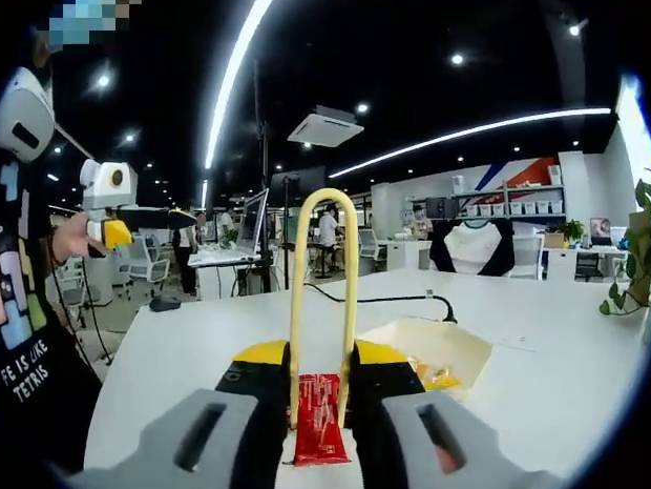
Of the pair pixel column 183, row 241 and pixel column 436, row 246, the one farther out is pixel column 183, row 241.
The 3D distance between pixel column 370, row 177 and pixel column 487, row 328 comes to 5.79 metres.
Looking at pixel column 322, row 177 and pixel column 441, row 386, the one further back is pixel column 322, row 177.
The segment joining pixel column 436, row 246 and pixel column 355, row 101 has a length of 2.64 metres.
